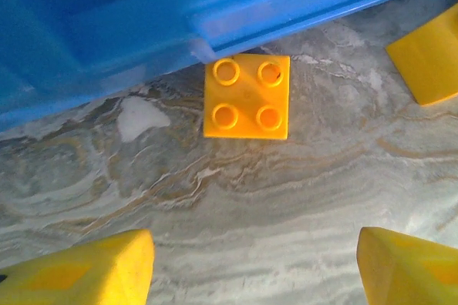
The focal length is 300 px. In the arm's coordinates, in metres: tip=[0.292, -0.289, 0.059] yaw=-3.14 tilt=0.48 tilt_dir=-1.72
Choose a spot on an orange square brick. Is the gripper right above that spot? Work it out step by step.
Orange square brick: at (246, 95)
Where the gripper would land: (246, 214)
Offset right in the image ≈ -0.001 m
Offset up in the image ≈ 0.049 m
Image right, in the arm's axes = (cos(yaw), sin(yaw)) = (cos(-3.14), sin(-3.14)) = (-1.000, -0.002)
Image up, in the arm's axes = (-sin(yaw), cos(yaw)) = (0.002, -1.000)
Move = offset right × image right + offset up × image up = -0.001 × (-1.000, -0.002) + 0.049 × (0.002, -1.000) = (0.001, -0.049) m
Target = tip + move = (0.292, -0.289) + (0.001, -0.049) = (0.293, -0.338) m
Distance to move = √(0.001² + (-0.049)²) = 0.049 m
Lined up (within 0.02 m)? 0.049 ≥ 0.02, so no
